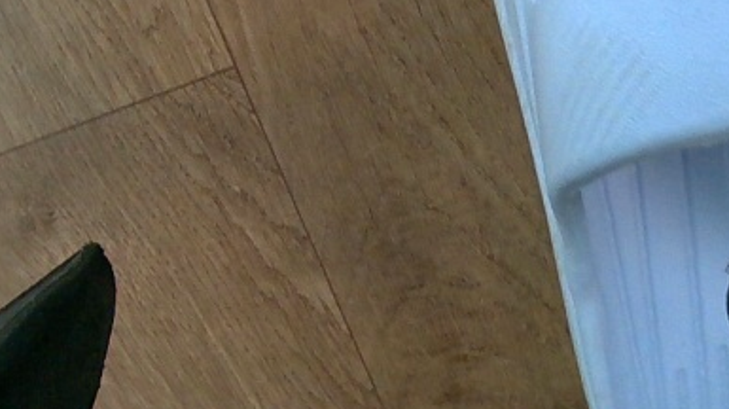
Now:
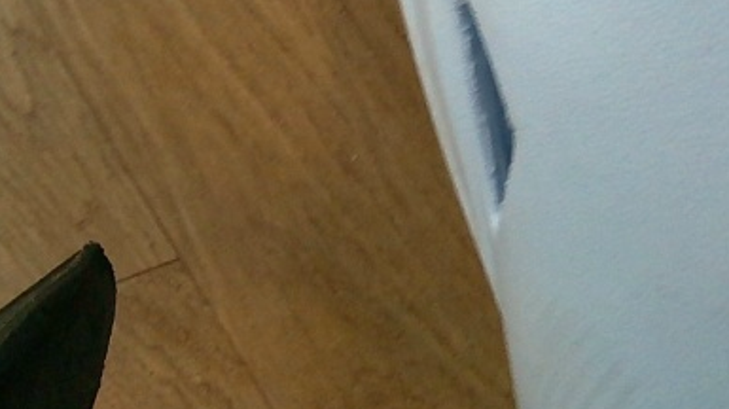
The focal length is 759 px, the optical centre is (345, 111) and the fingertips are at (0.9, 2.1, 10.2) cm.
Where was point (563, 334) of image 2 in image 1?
[592, 47]
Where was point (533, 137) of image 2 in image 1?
out of view
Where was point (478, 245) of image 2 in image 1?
[509, 49]
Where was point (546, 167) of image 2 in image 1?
out of view
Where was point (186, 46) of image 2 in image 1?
out of view
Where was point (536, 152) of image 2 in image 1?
out of view
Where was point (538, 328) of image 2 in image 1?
[569, 52]
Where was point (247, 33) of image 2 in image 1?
out of view
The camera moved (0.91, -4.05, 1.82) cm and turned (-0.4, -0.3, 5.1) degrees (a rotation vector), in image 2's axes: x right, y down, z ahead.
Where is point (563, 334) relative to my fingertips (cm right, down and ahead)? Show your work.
Match in image 1: (592, 47)
Lens distortion: small
Corrected for the turn = (592, 47) rotated by (0.4, 0.3, -5.1) degrees = (590, 20)
Shift in y = 20 - 334 = -314 px
Pixels from centre = 20 - 111 = -91 px
Depth = (focal length * move down - pixels from centre * move ahead) / shift = (759 * (-4.05) - (-91) * 1.82) / (-314) = (-3073.95 - (-165.62)) / (-314) = -2908.33 / (-314) = 9.3 cm
Right of the camera = (x - centre x) * depth / focal length = (563 - 345) * 9.3 / 759 = 2.7 cm
Down from the camera = (y - centre y) * depth / focal length = (334 - 111) * 9.3 / 759 = 2.7 cm
Offset = (right, down, depth) - fingertips = (2.7, 2.7, 9.3) - (0.9, 2.1, 10.2) = (1.8, 0.6, -0.9) cm
Between the fingers? yes
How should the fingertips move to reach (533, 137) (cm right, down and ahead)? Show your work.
Match in image 1: out of view, so can't triangulate
Estimated depth: about 8.3 cm
Right of the camera = (x - centre x) * depth / focal length = (533 - 345) * 8.3 / 759 = 2.1 cm
Down from the camera = (y - centre y) * depth / focal length = (137 - 111) * 8.3 / 759 = 0.3 cm
Offset = (right, down, depth) - fingertips = (2.1, 0.3, 8.3) - (0.9, 2.1, 10.2) = (1.2, -1.8, -1.9) cm
Between the fingers? no
